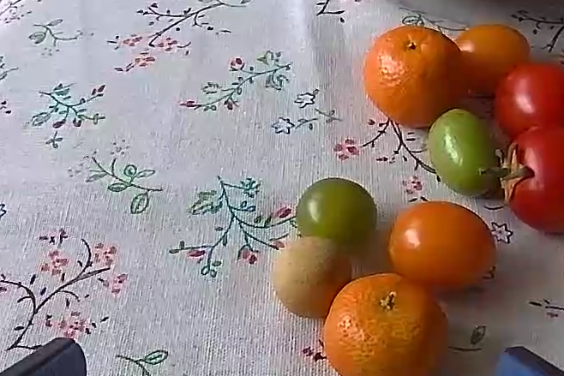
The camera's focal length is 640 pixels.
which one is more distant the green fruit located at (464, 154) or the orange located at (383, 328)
the green fruit
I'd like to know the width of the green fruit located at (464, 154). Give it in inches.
0.9 in
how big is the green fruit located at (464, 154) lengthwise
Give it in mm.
34 mm
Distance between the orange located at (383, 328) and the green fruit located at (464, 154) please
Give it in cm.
8.0 cm
